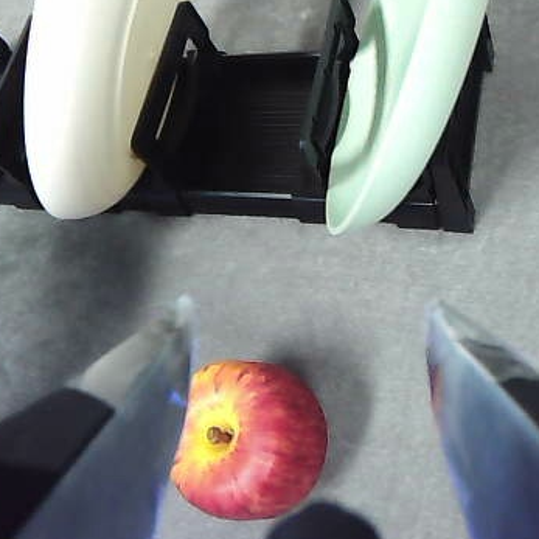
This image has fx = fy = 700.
<question>The apple located at (250,440) within 84 mm of the fingers' ends? Return a boolean.</question>
<answer>False</answer>
